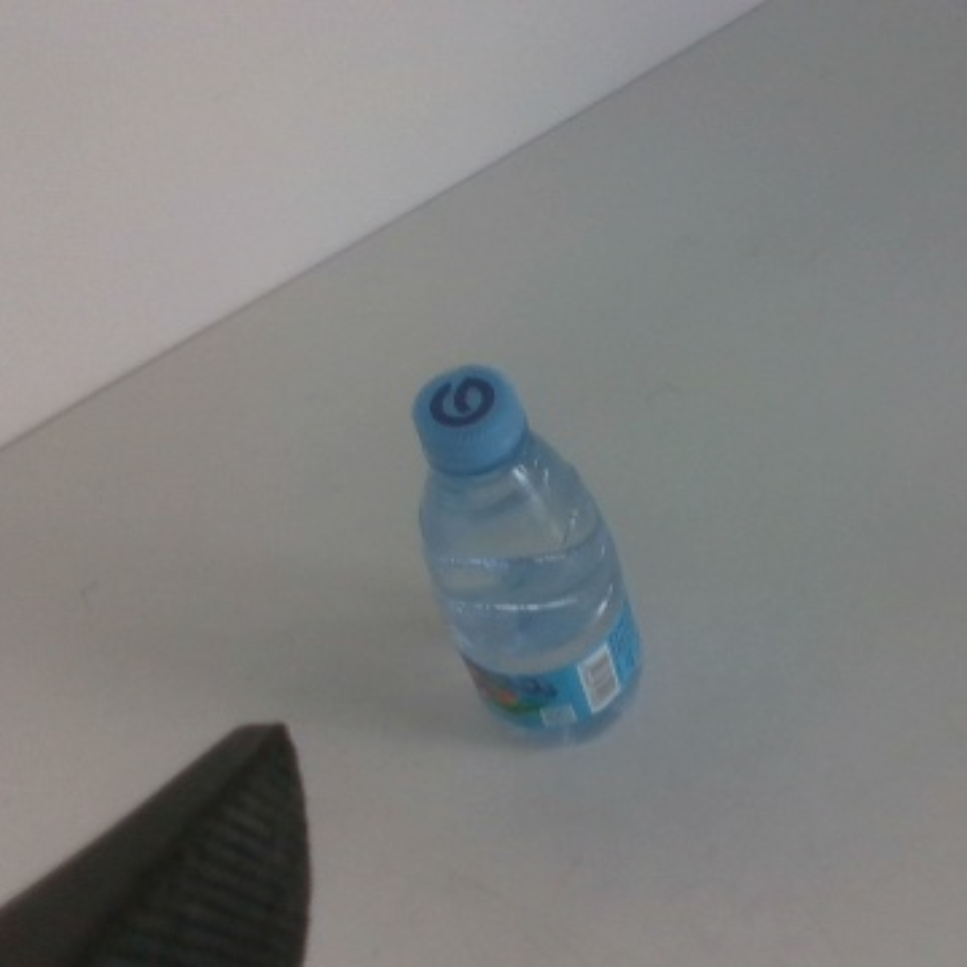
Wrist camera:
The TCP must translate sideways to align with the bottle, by 1.7 inches left.
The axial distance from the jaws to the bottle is 9.5 inches.
